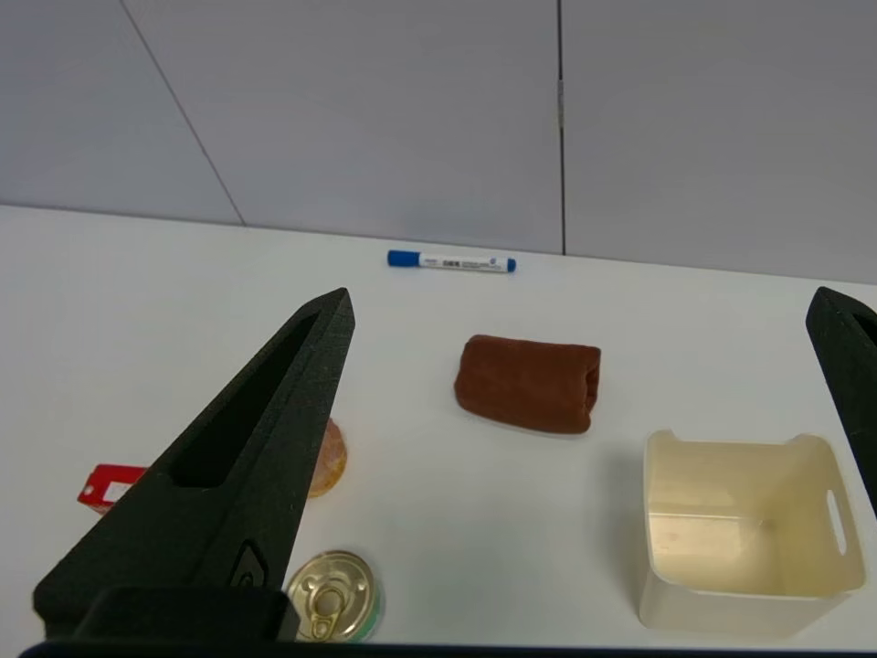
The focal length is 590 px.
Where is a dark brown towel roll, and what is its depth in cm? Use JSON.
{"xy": [528, 382], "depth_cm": 49.9}
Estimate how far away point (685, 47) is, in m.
0.460
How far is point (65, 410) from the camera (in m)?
0.577
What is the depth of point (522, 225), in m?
0.645
